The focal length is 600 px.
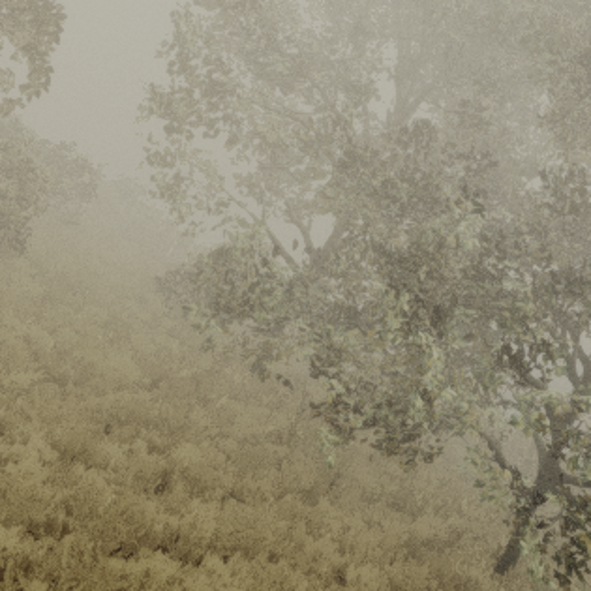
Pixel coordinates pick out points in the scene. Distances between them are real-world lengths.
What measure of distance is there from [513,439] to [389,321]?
51.6 ft

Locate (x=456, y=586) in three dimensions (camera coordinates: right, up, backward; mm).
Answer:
(2702, -4673, -9866)

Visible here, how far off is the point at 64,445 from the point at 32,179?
9374 millimetres

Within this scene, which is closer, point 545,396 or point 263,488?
point 545,396

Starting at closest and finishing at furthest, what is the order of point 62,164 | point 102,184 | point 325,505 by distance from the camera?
1. point 325,505
2. point 62,164
3. point 102,184

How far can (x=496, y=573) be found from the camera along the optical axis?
10337 mm

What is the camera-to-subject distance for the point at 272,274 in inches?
435

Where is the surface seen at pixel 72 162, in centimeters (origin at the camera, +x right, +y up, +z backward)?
(-746, 476, -2227)

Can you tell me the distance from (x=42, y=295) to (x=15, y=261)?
1.13m

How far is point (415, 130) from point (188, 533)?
26.0ft

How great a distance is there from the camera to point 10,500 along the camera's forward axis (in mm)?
6803

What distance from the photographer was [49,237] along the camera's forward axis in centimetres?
1839

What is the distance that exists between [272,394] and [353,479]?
266cm

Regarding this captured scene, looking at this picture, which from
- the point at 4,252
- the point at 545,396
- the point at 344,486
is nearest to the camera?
the point at 545,396

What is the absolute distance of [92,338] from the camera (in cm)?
1172

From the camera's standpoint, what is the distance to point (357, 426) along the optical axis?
1022 centimetres

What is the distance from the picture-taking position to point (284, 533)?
8.79 m

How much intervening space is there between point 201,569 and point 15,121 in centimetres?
1675

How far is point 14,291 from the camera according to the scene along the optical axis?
13084 mm

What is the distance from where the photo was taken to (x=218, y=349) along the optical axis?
16082mm

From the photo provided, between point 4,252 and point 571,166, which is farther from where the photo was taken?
point 4,252

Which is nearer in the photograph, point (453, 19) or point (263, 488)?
point (263, 488)

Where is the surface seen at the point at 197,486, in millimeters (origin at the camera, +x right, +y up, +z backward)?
(-1222, -2584, -8945)
